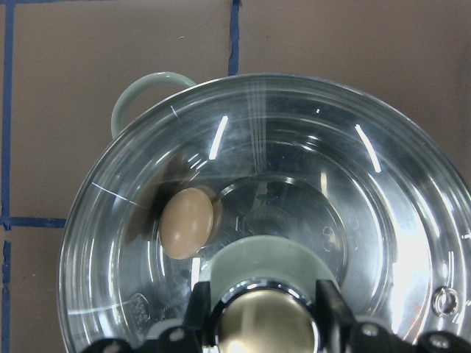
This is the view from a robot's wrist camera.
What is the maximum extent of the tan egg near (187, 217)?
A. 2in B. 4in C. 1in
A.
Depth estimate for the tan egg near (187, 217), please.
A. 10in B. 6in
A.
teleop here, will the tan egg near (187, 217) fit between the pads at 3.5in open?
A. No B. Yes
B.
